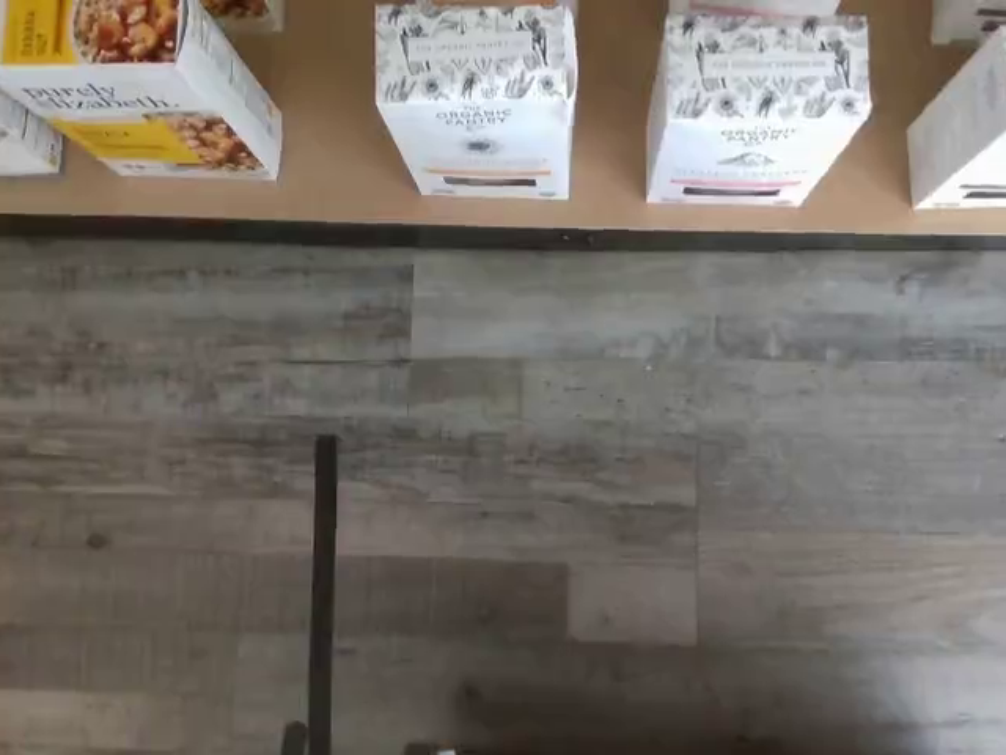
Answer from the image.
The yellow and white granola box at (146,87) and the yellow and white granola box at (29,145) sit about 19 cm from each other.
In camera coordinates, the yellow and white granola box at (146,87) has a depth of 61 cm.
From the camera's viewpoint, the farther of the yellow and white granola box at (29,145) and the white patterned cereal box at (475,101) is the yellow and white granola box.
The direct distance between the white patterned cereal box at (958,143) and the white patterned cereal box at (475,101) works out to 33 cm.
